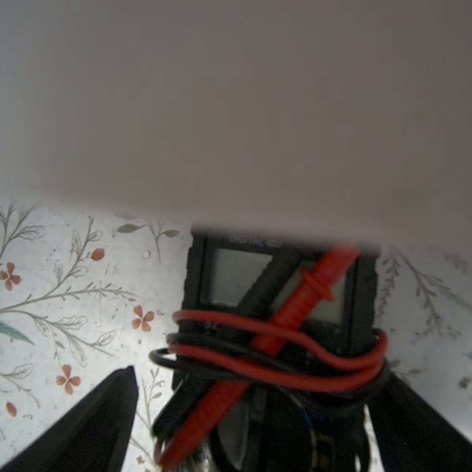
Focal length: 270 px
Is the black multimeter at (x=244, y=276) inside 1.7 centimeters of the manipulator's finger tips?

nope

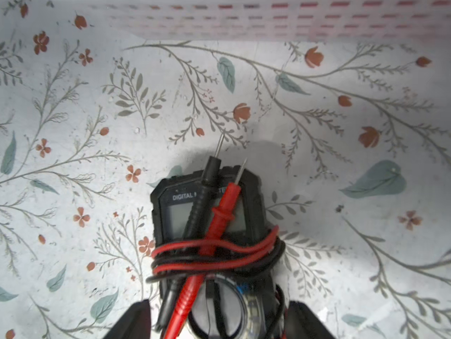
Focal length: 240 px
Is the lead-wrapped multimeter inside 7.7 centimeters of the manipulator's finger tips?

yep

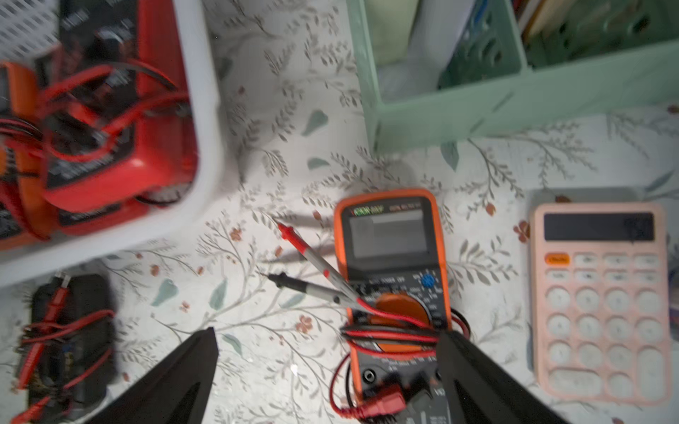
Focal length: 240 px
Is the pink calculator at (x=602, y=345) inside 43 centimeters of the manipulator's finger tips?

yep

